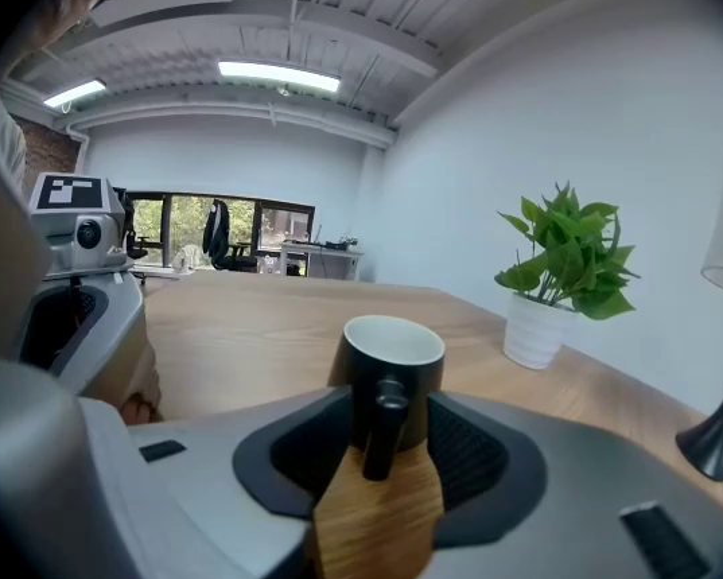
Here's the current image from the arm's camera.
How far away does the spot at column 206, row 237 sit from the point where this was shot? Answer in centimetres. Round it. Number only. 248
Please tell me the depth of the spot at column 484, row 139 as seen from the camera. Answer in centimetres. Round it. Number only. 101
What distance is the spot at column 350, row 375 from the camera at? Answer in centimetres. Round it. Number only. 12
